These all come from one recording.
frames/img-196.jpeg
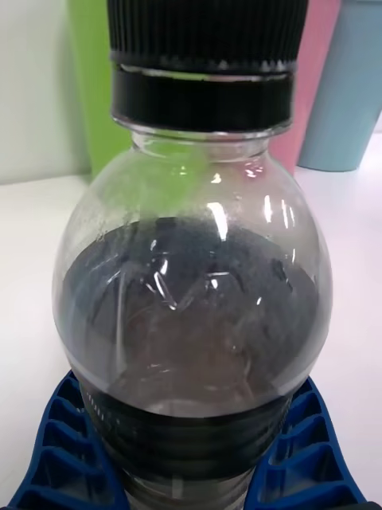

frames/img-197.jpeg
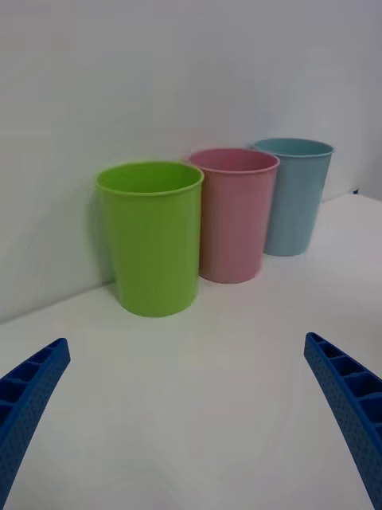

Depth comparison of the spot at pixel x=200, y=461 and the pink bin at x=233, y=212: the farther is the pink bin at x=233, y=212.
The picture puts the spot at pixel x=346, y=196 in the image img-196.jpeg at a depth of 0.447 meters.
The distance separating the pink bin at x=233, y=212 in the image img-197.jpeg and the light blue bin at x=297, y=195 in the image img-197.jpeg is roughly 0.169 meters.
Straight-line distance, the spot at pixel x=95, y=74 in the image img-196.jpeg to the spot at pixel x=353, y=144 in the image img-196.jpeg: 0.403 meters.
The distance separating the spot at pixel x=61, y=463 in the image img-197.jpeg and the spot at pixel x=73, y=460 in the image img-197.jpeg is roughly 0.012 meters.
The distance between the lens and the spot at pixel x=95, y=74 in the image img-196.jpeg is 0.307 meters.
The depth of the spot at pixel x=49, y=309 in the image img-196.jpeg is 0.244 meters.
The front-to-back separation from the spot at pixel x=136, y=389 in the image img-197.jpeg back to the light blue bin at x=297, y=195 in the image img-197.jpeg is 0.201 meters.
